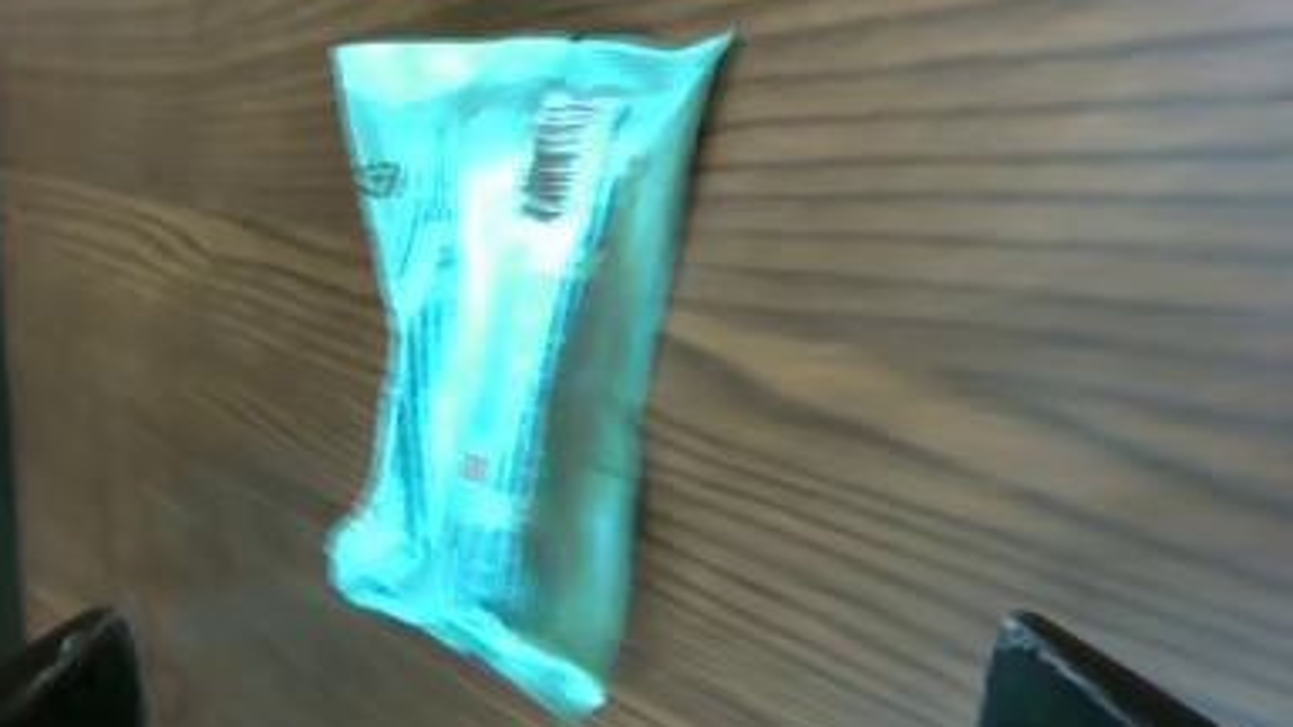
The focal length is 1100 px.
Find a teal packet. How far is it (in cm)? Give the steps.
Pixel: (523, 136)
Edge pixels: (523, 687), (532, 38)
Size in the image = sqrt((532 - 523)**2 + (687 - 38)**2) = 649 px
Actual size ~ 12.3 cm
Depth = focal length * actual size / size in the image = 1100 * 12.3 / 649 = 20.8 cm
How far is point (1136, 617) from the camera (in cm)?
16.1
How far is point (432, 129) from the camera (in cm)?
22.0
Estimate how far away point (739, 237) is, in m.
0.204
